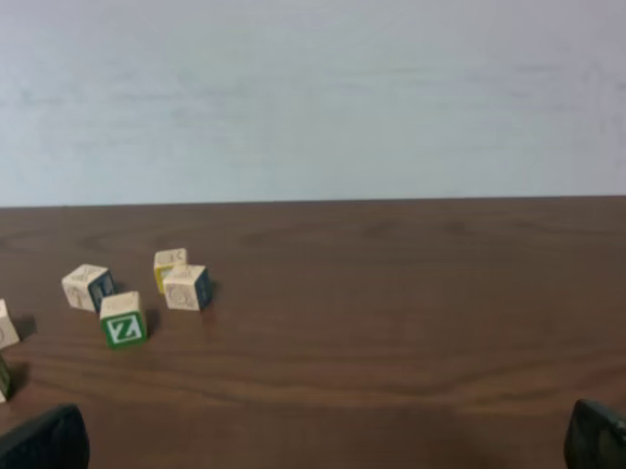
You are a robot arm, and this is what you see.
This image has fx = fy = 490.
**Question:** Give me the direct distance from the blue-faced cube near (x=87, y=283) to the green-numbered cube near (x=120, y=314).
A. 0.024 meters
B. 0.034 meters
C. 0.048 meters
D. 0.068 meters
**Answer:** D.

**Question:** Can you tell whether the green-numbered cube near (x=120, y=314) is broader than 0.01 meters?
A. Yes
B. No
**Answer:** A.

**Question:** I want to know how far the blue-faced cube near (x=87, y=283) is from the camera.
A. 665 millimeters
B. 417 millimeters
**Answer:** B.

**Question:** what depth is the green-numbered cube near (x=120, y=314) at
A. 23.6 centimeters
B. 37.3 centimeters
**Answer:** B.

